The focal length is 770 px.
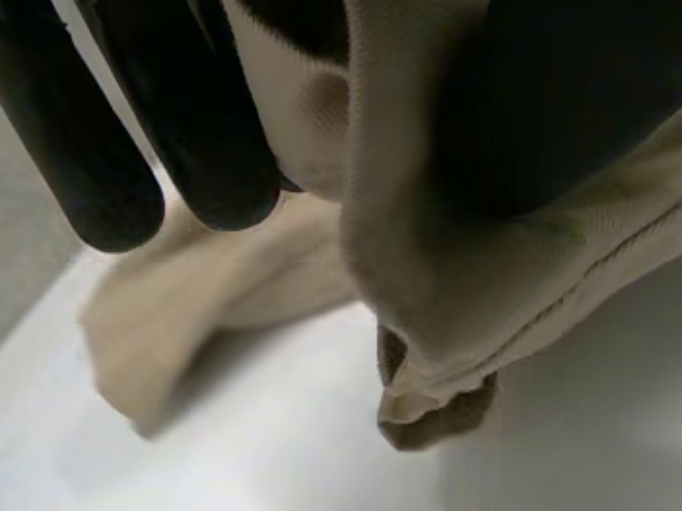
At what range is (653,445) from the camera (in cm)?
18.9

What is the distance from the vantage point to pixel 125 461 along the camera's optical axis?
357mm

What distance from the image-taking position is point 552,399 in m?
0.22

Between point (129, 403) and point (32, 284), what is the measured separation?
39.9 cm

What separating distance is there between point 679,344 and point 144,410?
24.0 cm

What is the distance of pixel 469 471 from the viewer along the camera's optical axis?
221 millimetres

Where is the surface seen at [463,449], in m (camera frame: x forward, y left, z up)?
(0.229, -0.036, -0.058)

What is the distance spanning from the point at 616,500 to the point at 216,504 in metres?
0.16

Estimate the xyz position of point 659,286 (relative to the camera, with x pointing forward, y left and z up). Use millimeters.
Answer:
(222, -92, -9)

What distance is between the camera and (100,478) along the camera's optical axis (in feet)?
1.19

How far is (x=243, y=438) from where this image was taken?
30.7 cm

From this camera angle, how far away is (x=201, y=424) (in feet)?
1.10

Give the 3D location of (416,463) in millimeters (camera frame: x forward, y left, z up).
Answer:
(237, -23, -64)

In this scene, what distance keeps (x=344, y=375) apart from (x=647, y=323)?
0.383 ft

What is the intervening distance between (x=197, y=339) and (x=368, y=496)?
0.13 m

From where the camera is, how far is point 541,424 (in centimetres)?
21.6

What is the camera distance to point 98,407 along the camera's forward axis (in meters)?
0.42

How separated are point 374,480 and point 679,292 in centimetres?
10.8
